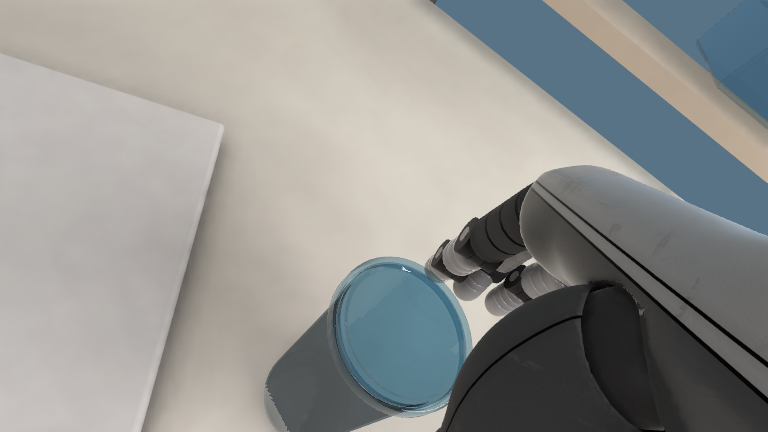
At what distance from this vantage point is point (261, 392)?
0.913ft

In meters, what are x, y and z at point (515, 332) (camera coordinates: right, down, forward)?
(0.033, 0.029, 0.103)

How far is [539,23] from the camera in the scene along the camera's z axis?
945mm

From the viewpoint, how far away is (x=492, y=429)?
0.102 meters

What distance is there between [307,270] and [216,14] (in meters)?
0.323

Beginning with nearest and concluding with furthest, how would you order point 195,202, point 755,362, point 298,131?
point 755,362 < point 195,202 < point 298,131

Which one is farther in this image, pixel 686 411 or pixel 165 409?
pixel 165 409

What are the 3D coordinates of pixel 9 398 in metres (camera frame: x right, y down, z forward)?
(-0.184, 0.090, 0.203)

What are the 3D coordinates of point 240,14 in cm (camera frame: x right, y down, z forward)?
(-16.8, -23.7, 48.6)

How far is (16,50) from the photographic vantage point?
0.328 meters

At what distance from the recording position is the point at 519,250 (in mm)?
194

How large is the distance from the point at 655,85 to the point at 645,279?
72.2 cm

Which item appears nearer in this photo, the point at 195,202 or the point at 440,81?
the point at 195,202

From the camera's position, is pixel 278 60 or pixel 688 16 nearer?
pixel 278 60

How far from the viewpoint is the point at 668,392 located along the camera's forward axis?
0.249ft

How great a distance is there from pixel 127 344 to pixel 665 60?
818mm

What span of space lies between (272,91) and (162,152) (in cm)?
15.9

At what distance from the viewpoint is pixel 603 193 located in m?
0.120

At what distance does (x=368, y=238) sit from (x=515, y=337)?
29.6 cm

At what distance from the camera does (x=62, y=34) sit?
35.6cm

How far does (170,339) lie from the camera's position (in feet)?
0.886

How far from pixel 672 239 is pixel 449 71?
61.4 cm

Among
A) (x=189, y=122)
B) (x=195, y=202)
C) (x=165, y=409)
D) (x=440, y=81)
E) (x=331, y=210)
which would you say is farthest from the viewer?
(x=440, y=81)
